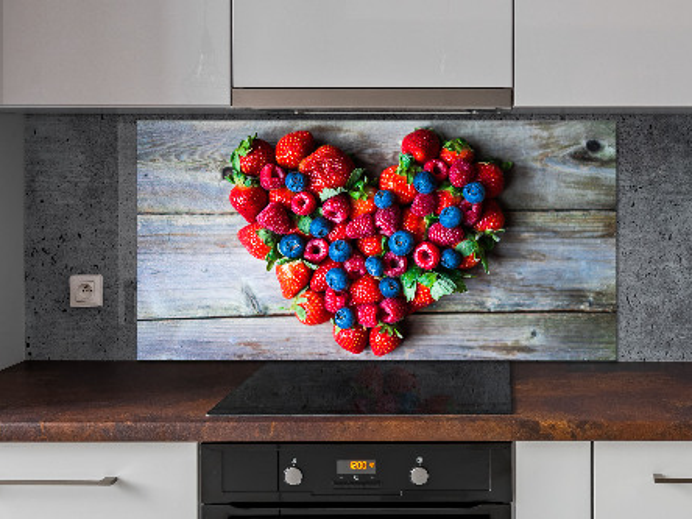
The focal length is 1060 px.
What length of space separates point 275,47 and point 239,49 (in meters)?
0.07

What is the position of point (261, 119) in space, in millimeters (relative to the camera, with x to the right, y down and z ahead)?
(-175, -296, 2287)

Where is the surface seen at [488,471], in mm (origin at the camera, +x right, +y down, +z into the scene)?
(222, 332, 1639)

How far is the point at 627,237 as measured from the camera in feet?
7.15

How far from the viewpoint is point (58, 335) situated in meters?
2.39

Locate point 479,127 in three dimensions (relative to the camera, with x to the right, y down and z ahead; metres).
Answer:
(0.28, -0.28, 2.22)

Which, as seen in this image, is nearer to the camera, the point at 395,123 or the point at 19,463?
the point at 19,463

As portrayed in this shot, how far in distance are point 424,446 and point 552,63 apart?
72 cm

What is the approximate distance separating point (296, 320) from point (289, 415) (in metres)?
0.62

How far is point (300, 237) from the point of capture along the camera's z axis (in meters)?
2.25

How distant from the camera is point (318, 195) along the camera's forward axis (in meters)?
2.24

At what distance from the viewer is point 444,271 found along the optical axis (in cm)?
220

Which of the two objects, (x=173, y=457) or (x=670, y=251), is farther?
(x=670, y=251)

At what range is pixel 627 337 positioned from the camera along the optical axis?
86.0 inches

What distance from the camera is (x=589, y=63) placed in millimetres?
1852

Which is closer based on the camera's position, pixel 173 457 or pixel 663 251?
pixel 173 457

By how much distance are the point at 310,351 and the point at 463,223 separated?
0.43m

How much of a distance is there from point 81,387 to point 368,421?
2.12ft

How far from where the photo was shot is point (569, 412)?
5.47 feet

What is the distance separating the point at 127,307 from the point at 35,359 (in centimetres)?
23

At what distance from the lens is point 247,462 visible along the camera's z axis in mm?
1695
